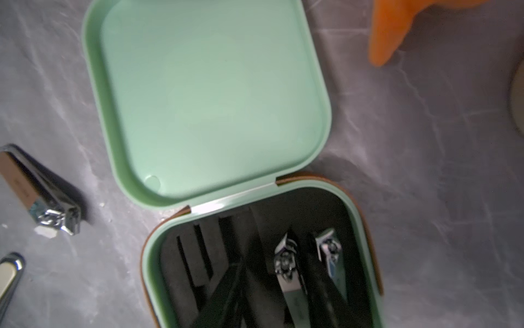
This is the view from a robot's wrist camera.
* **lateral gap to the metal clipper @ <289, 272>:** right: 1.1 cm
